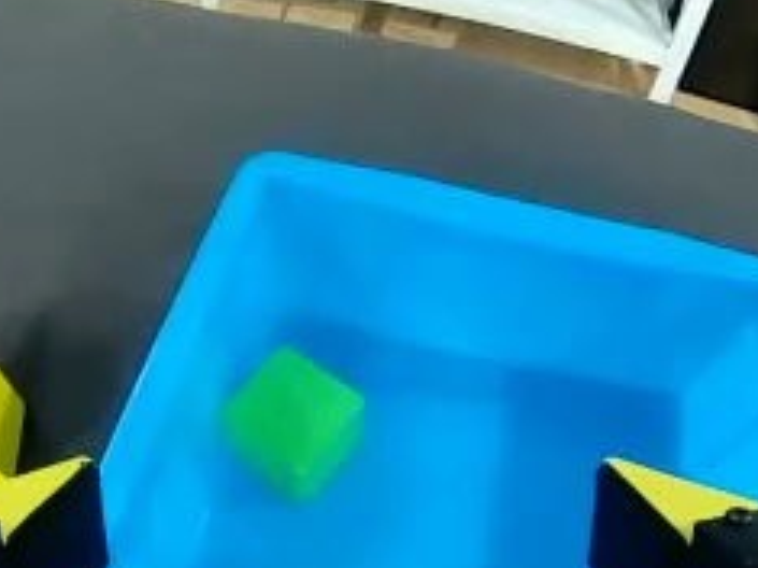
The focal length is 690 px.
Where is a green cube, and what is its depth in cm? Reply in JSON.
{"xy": [291, 417], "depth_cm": 18.2}
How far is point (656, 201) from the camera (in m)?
0.292
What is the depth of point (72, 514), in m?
0.088
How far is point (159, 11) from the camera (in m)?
0.353
